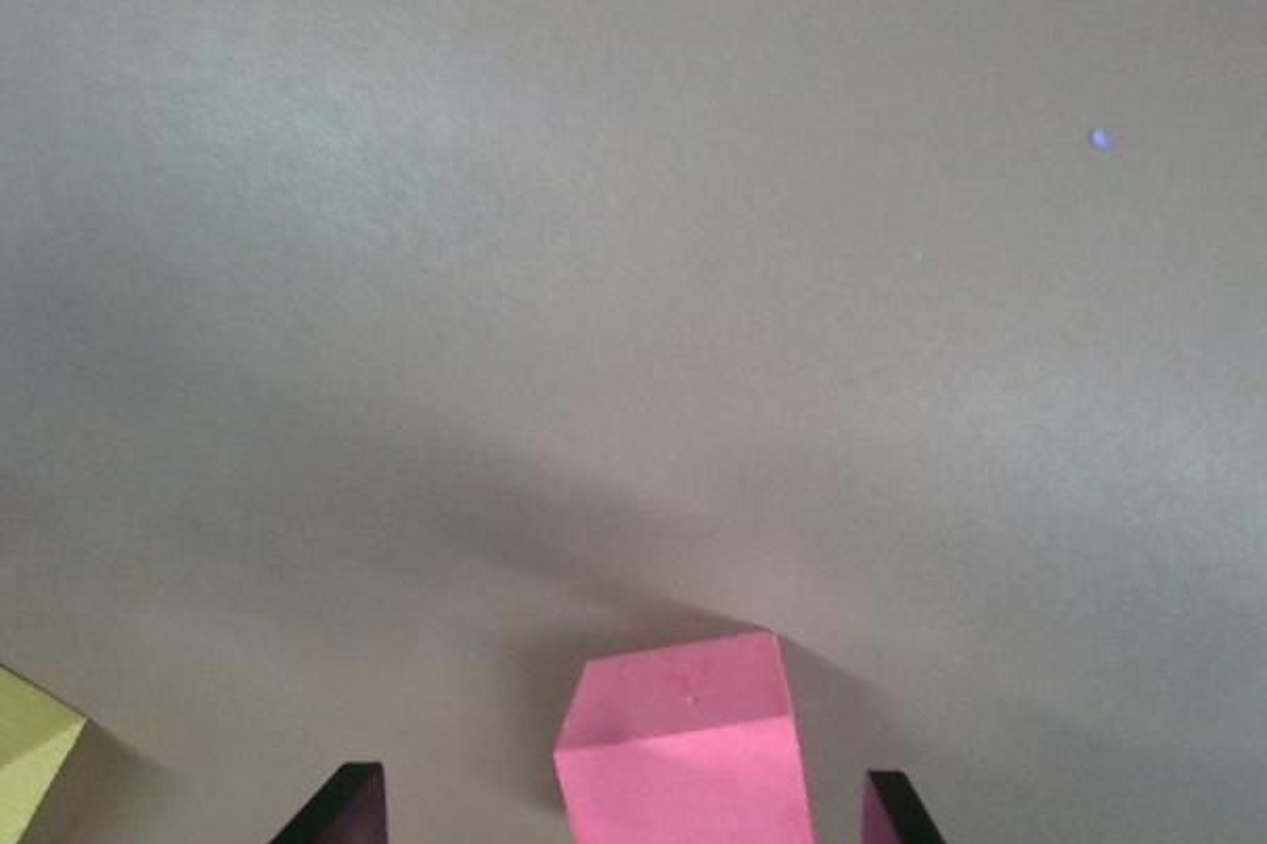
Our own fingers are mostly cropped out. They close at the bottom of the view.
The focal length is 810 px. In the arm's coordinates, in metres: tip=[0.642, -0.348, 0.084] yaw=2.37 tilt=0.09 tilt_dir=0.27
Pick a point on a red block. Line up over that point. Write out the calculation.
Red block: pixel (692, 798)
Going straight down, the gripper lands at: (641, 731)
Error right in the image ~ 0.013 m
Error up in the image ~ -0.014 m
Image right, in the arm's axes = (cos(yaw), sin(yaw)) = (cos(2.37), sin(2.37)) = (-0.717, 0.697)
Image up, in the arm's axes = (-sin(yaw), cos(yaw)) = (-0.697, -0.717)
Move = error right * image right + error up * image up = 0.013 * (-0.717, 0.697) + (-0.014) * (-0.697, -0.717) = (0.000, 0.019) m
Goal = tip + move = (0.642, -0.348) + (0.000, 0.019) = (0.642, -0.329) m
Length of the move = sqrt(0.000**2 + 0.019**2) = 0.019 m
Lined up before the move (within 0.02 m)? 0.019 < 0.02, so yes
